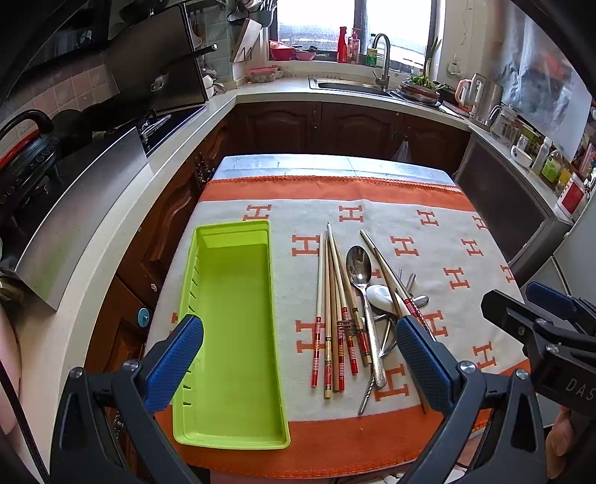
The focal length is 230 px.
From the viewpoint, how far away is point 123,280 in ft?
0.971

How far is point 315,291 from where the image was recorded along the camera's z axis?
31.6 cm

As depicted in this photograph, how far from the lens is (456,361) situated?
6.6 cm

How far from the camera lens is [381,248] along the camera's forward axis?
1.207ft

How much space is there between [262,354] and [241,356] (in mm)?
26

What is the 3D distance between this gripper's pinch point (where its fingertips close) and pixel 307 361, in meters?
0.157

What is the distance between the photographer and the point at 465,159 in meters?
0.831

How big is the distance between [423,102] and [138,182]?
124.9 cm

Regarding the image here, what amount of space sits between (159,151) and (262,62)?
1.039m

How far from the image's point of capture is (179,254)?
35.4 centimetres

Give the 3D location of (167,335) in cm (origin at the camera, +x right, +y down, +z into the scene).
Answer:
(-17.8, 11.4, 26.4)

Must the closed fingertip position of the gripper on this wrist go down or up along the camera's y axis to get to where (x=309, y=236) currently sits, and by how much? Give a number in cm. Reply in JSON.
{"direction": "up", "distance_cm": 6.2}

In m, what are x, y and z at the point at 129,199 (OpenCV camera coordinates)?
(-0.282, -0.090, 0.303)

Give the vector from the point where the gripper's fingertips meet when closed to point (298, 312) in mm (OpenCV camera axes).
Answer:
(3, 44, 166)

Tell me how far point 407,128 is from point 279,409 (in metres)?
1.079

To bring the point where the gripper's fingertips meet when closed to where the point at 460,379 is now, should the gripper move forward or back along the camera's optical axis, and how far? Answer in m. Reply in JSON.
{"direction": "back", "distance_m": 0.073}

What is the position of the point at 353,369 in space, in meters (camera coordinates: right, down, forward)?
(0.068, 0.140, 0.244)

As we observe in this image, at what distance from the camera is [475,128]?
0.721 metres

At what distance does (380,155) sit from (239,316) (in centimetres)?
96.2

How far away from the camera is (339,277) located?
31.9cm

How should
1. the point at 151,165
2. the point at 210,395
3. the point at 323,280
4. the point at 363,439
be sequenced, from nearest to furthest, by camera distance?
the point at 363,439 < the point at 210,395 < the point at 323,280 < the point at 151,165

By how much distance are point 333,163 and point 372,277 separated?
0.343m

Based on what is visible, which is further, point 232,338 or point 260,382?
point 232,338

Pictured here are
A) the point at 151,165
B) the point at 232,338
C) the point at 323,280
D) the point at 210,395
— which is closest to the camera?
the point at 210,395

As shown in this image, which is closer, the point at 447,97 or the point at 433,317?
the point at 433,317

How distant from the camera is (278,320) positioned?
28.7cm

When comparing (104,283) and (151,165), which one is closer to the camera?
(104,283)
